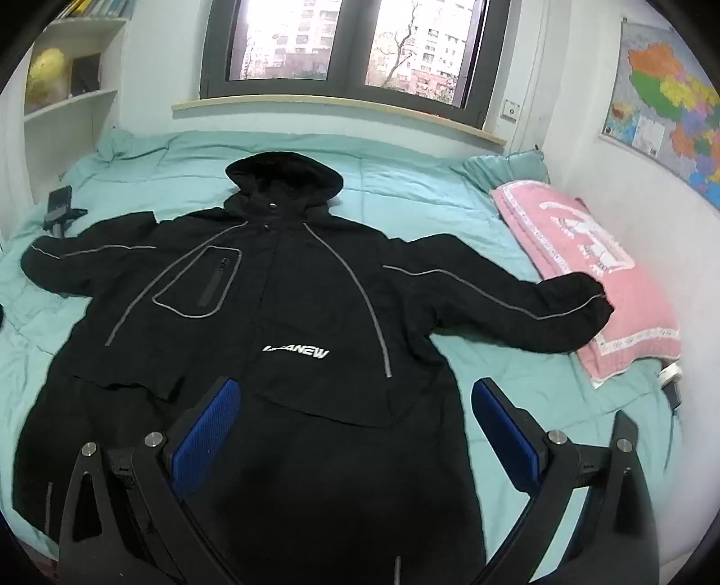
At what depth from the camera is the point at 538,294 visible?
491 mm

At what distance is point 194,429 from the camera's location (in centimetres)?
6.9

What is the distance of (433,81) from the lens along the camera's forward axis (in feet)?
2.87

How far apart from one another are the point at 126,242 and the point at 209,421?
1.623 feet

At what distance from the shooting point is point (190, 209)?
0.54 m

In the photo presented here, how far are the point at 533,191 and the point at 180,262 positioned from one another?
0.97 meters

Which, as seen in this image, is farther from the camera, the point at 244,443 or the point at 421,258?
the point at 421,258

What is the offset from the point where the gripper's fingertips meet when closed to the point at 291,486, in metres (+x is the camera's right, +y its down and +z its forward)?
(-0.058, 0.122, 0.062)

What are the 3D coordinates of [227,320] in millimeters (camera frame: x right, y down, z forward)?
(-169, 27, 329)

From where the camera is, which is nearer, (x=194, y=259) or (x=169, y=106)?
(x=194, y=259)

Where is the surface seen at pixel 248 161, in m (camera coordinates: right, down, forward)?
(-0.271, -0.339, 0.585)

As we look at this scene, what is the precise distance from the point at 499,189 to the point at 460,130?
0.32 meters

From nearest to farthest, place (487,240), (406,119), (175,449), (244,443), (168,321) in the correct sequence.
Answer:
(175,449)
(244,443)
(168,321)
(487,240)
(406,119)

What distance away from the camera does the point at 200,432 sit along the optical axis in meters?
0.07

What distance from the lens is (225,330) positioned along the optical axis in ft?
1.04

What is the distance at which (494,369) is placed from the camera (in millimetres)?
369

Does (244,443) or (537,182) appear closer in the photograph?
(244,443)

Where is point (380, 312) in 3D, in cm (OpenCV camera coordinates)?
(3.1, 1.9, 39.3)

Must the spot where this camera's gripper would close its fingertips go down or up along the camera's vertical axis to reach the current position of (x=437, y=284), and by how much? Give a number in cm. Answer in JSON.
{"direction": "up", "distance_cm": 6.0}

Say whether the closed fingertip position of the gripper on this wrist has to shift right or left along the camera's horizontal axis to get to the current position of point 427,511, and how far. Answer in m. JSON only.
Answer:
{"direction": "right", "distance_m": 0.062}

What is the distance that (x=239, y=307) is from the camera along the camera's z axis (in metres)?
0.35

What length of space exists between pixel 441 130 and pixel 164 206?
1.00m

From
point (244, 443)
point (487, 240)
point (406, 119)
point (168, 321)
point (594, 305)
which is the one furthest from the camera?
point (406, 119)

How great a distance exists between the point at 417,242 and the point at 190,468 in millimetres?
523

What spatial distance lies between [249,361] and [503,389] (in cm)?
34.0

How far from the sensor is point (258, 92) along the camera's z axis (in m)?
0.83

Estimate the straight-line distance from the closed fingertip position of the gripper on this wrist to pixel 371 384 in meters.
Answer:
0.18
